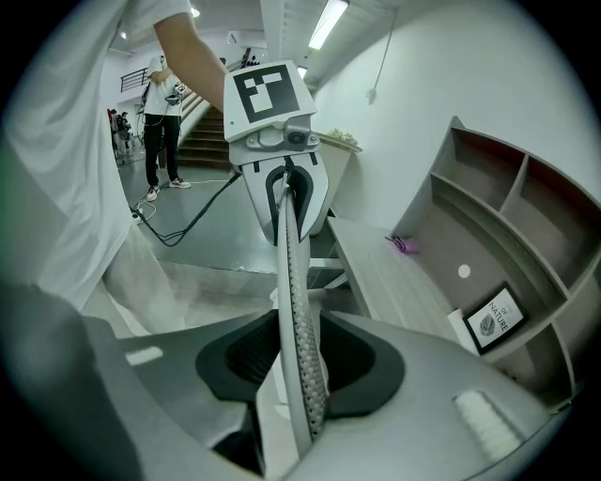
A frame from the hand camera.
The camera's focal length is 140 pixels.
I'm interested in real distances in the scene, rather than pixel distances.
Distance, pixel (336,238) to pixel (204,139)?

about 332 cm

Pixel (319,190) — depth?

about 16 cm

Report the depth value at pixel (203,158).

about 210 cm

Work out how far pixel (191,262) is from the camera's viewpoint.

about 77 cm

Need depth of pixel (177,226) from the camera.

about 94 cm

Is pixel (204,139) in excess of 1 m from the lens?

yes

